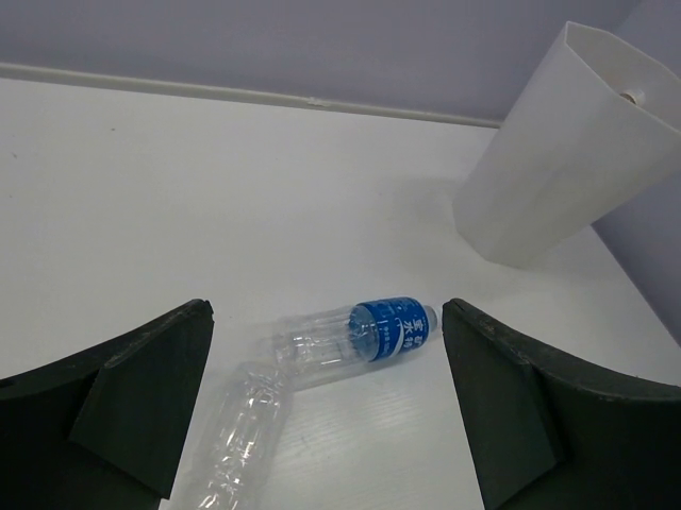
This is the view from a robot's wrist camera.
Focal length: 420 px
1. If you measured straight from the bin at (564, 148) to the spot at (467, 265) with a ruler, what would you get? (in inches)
About 8 in
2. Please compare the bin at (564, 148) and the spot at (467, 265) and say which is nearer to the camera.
The bin at (564, 148)
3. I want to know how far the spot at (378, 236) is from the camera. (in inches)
About 23 in
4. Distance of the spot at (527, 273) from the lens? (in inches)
About 26 in
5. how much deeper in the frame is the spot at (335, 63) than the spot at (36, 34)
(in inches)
About 6 in
